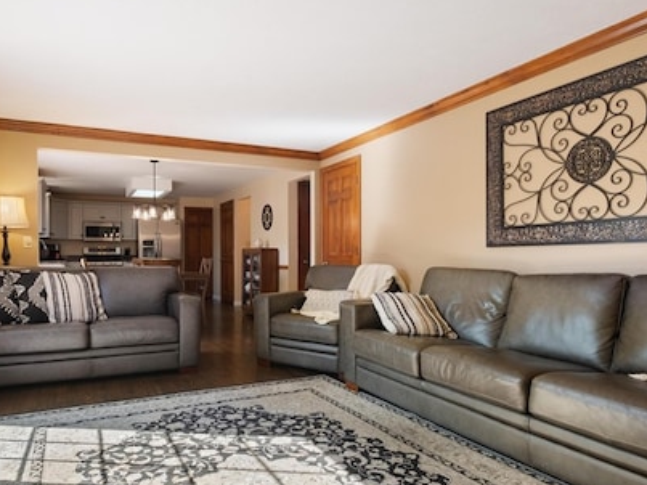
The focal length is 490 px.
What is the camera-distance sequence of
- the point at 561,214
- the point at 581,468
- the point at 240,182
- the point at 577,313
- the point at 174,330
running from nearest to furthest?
the point at 581,468
the point at 577,313
the point at 561,214
the point at 174,330
the point at 240,182

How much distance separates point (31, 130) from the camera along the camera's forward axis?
15.6 ft

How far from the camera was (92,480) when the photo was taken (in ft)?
6.86

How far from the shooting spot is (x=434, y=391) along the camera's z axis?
290cm

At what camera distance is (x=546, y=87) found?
3.51 meters

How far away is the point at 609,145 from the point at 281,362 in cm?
294

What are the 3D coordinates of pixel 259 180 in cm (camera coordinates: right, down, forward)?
(-114, -107, 848)

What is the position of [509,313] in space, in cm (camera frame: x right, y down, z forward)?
(119, 46, 324)

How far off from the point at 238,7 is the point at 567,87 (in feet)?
7.23

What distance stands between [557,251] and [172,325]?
302 cm

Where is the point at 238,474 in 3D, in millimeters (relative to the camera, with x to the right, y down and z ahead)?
(-397, 1069, 2213)

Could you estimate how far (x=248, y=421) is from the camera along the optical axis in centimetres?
292

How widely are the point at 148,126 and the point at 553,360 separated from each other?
4.20m

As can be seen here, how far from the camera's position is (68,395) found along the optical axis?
11.2ft

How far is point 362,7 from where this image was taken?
2671 millimetres

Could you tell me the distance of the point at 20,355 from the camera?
3531 millimetres

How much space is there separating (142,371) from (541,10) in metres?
3.78

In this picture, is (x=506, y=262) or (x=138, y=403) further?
(x=506, y=262)

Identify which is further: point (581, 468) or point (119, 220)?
point (119, 220)

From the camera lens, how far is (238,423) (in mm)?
2892

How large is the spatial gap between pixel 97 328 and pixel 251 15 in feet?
8.71

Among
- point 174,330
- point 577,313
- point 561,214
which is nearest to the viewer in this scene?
point 577,313

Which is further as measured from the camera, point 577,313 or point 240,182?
point 240,182
